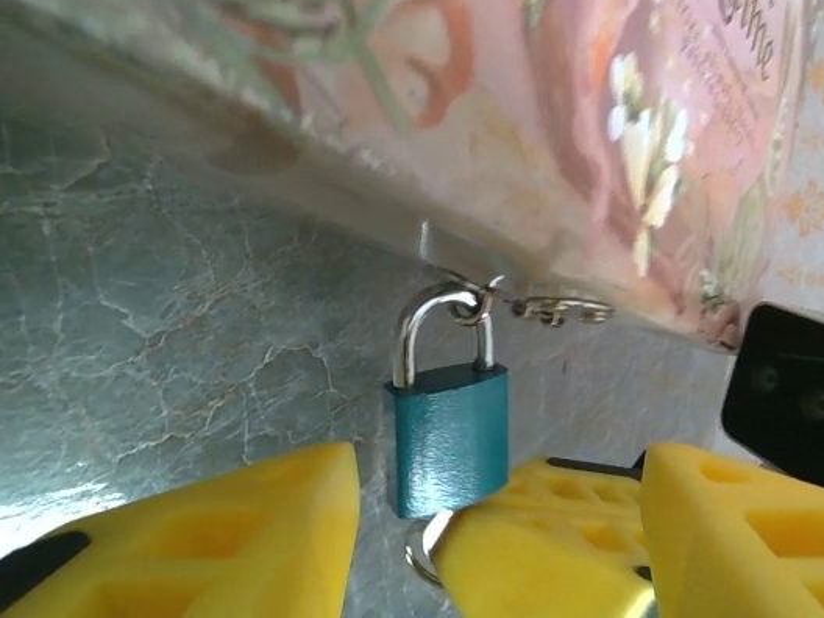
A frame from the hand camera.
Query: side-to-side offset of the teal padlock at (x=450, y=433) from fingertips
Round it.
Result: 0.01 m to the left
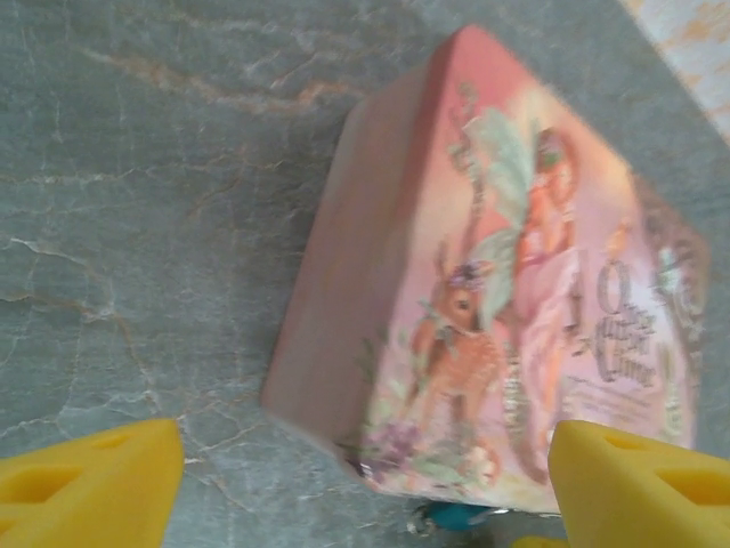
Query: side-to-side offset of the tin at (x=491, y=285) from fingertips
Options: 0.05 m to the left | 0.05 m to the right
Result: 0.05 m to the right
